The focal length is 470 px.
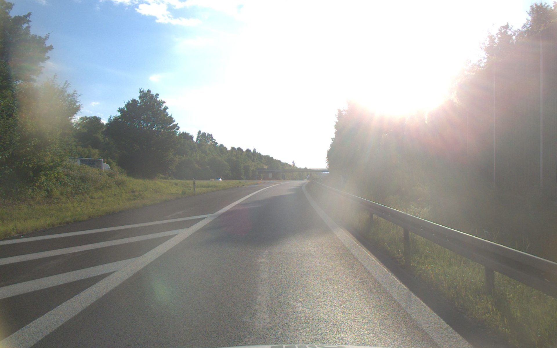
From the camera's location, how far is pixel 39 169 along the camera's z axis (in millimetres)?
18480

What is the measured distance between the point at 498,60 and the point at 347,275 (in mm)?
12215

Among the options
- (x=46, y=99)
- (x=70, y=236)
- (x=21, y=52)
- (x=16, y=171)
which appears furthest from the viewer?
(x=46, y=99)

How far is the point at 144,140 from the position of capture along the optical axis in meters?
40.7

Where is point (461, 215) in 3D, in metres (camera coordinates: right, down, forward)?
(5.24, 1.25, 13.76)

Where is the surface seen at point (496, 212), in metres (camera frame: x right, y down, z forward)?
(5.66, 1.05, 12.40)

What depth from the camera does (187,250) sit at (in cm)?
885

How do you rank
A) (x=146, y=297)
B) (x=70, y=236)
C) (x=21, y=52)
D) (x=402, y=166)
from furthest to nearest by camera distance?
(x=402, y=166) → (x=21, y=52) → (x=70, y=236) → (x=146, y=297)

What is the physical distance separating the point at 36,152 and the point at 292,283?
16249 mm

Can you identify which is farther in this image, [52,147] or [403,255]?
[52,147]

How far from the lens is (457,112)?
20005 mm

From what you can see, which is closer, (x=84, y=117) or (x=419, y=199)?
(x=419, y=199)

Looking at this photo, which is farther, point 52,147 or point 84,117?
point 84,117

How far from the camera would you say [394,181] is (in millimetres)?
23613

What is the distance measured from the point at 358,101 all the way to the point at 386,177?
31.6 m

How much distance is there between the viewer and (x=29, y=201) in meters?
17.7

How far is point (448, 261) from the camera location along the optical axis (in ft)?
25.4

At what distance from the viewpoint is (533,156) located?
12.7m

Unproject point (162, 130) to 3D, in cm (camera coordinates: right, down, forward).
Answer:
(-1063, -345, 4144)

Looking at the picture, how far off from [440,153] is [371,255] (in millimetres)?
19203

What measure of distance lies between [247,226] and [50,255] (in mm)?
5572

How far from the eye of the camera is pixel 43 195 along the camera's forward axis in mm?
18990

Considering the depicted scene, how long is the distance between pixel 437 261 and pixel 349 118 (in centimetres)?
4980
